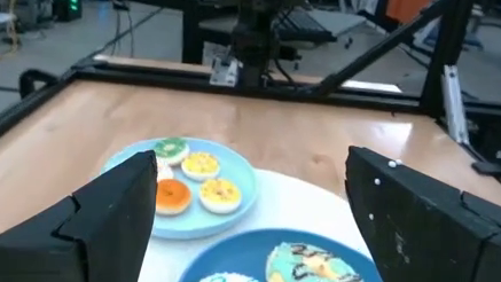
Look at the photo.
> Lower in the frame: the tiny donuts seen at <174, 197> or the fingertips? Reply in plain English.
The tiny donuts seen at <174, 197> is lower in the frame.
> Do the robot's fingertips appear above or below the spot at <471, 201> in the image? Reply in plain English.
In the image, the robot's fingertips are above the spot at <471, 201>.
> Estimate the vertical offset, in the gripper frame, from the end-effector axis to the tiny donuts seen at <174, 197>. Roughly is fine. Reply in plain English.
Target offset 20 cm down.
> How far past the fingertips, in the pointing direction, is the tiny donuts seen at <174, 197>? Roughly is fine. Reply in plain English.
25 cm or so.
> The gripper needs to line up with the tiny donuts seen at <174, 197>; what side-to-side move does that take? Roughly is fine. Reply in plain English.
My estimate is 5 cm to the left.
